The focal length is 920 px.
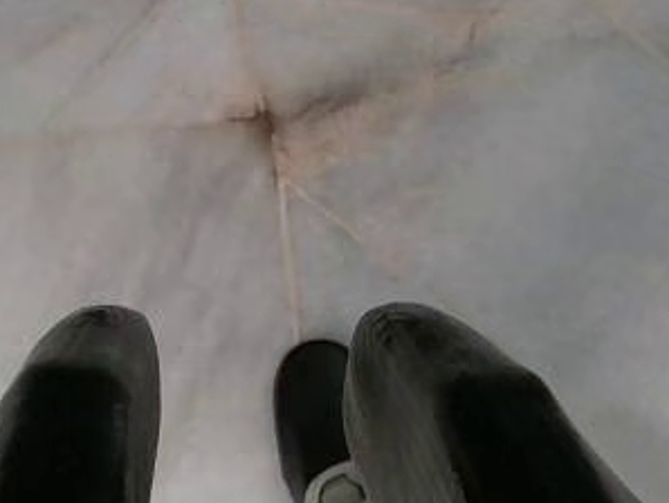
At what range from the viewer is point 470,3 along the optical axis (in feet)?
2.290

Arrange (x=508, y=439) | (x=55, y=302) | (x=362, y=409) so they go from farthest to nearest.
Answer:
1. (x=55, y=302)
2. (x=362, y=409)
3. (x=508, y=439)

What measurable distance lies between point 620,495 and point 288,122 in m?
0.625

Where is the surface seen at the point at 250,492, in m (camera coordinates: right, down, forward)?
(-0.061, 0.175, 0.655)

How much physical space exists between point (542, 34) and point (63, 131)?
36.0 cm

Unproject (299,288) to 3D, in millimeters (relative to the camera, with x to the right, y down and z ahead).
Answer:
(-27, 27, 670)

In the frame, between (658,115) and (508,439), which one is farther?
(658,115)

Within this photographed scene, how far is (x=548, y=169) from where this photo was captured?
0.689 m

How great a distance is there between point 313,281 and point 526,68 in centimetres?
22.0

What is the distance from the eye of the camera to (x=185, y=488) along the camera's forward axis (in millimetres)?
654

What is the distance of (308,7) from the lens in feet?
2.270

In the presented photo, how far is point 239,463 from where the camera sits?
657mm

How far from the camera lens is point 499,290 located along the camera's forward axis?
2.227 ft

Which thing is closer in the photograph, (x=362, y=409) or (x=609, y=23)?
(x=362, y=409)

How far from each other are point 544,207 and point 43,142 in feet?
1.223

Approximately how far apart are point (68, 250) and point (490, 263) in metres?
0.310

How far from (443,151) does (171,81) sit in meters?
0.208

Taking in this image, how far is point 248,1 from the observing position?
0.690 metres

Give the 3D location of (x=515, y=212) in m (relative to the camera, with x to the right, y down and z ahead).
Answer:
(0.127, -0.028, 0.685)

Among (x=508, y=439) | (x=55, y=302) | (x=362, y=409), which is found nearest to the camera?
(x=508, y=439)

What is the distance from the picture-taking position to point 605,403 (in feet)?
2.223

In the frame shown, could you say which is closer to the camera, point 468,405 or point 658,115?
point 468,405

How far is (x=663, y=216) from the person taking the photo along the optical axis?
0.691 metres
